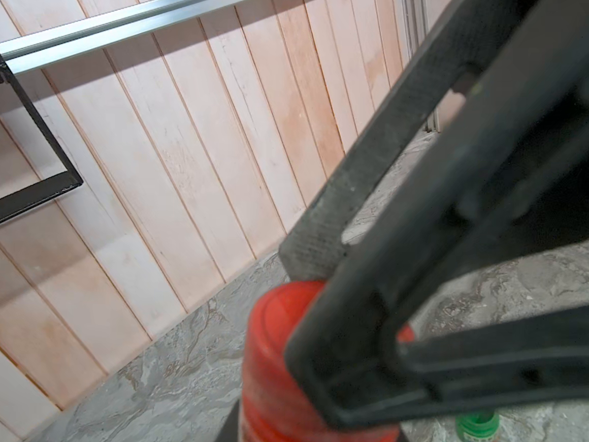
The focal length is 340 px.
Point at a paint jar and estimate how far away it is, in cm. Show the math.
Pixel: (478, 428)
Edge pixels: (457, 434), (498, 428)
Apparent span = sqrt((498 - 457)**2 + (434 - 428)**2) = 41 px
True span ~ 3.2 cm
Depth = focal length * true span / apparent span = 340 * 3.2 / 41 = 26.5 cm
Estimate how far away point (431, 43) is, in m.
0.071
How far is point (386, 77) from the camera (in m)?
0.727
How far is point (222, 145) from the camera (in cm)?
53.4
